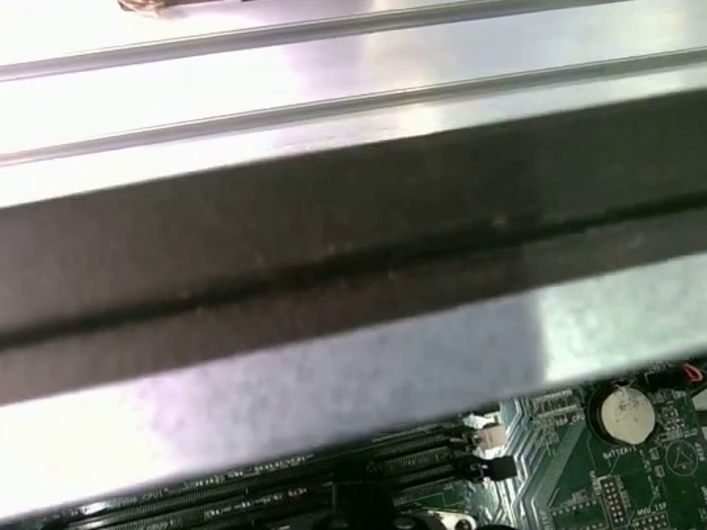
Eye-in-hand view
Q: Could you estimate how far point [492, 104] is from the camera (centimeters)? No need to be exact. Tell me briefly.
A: In camera coordinates, point [492, 104] has a depth of 23 cm.
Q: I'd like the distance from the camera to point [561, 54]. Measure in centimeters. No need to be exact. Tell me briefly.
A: Measured from the camera, point [561, 54] is 24 cm away.
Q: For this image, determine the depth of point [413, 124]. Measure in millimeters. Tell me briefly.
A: Relative to the camera, point [413, 124] sits at a depth of 224 mm.
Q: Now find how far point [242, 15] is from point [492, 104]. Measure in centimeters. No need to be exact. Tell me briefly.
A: A straight line from point [492, 104] to point [242, 15] would be 12 cm long.
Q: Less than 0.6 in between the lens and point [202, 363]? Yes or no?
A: no
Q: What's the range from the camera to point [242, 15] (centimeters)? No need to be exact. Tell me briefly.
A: Point [242, 15] appears at a camera distance of 23 cm.
